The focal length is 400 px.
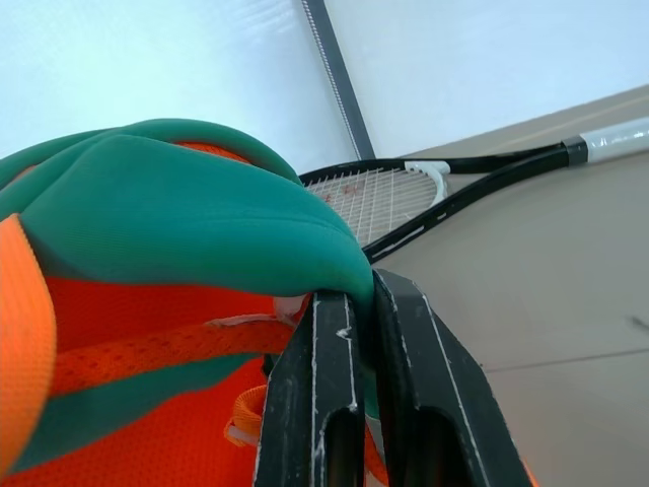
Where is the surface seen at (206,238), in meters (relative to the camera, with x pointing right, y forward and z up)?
(-0.022, 0.080, 0.001)

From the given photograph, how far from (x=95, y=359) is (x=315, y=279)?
52mm

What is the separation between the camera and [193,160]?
3.70 inches

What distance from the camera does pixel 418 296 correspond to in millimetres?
78

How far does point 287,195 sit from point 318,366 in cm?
4.5

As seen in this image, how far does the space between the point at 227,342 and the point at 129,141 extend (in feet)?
0.175

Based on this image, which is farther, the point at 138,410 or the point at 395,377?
the point at 138,410

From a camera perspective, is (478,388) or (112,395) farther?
(112,395)

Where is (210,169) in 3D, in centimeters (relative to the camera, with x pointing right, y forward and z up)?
(-2.5, 9.3, 1.7)

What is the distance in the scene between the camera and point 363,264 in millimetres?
88

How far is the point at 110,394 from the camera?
86mm

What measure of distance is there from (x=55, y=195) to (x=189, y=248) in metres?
0.037

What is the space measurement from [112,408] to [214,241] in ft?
0.146

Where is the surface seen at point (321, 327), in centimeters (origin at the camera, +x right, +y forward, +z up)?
(0.1, 7.1, -1.5)

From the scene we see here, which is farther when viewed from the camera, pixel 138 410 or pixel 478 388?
pixel 138 410

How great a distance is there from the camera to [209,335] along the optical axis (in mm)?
94

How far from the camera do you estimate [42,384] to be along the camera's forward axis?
2.75 inches

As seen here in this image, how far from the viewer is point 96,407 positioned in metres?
0.085

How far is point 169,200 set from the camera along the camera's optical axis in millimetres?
85

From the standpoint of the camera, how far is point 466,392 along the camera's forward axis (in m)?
0.062
